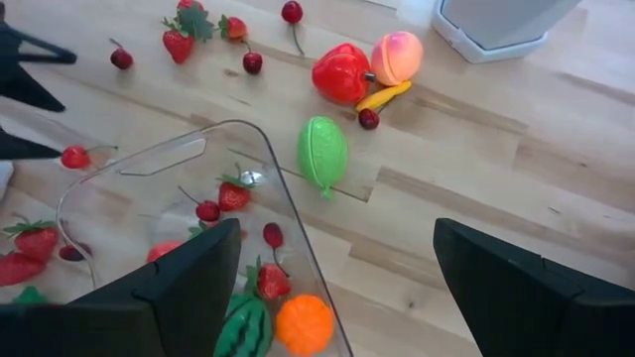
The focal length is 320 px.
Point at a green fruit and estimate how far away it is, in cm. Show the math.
Position in the image: (322, 147)
Edge pixels: (322, 116), (322, 195)
Size in the image = 195 − 116 = 79 px
True size ≈ 7.8 cm
Distance from the camera = focal length × true size / size in the image = 320 × 7.8 / 79 = 31.6 cm
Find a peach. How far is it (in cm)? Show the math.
Position in the image: (398, 50)
Edge pixels: (376, 78), (416, 38)
Size in the image = √((416 − 376)² + (78 − 38)²) = 57 px
True size ≈ 5.7 cm
Distance from the camera = focal length × true size / size in the image = 320 × 5.7 / 57 = 32.0 cm
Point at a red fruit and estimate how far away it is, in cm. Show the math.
Position in the image: (21, 267)
Edge pixels: (22, 253), (22, 282)
Size in the image = 282 − 253 = 29 px
True size ≈ 2.9 cm
Distance from the camera = focal length × true size / size in the image = 320 × 2.9 / 29 = 32.0 cm
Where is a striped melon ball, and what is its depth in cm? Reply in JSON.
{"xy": [245, 337], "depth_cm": 25.9}
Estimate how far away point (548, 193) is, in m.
0.332
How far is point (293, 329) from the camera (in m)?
0.274
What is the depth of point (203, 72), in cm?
37.9
